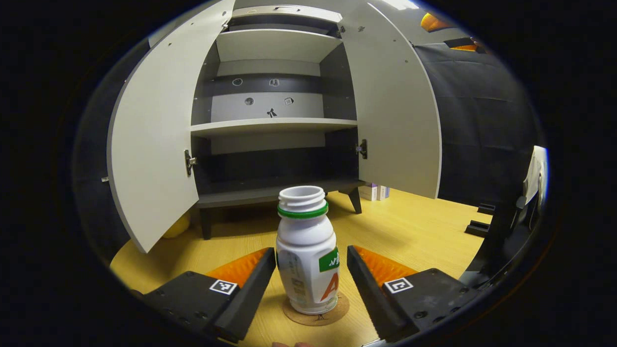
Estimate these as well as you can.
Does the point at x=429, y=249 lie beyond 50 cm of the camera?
nope
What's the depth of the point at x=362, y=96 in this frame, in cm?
40.2 cm
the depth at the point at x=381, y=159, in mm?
372 mm
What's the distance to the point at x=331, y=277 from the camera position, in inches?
4.7 in
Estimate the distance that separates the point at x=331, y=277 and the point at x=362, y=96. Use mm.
491 mm
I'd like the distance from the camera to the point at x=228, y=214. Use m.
0.530 m
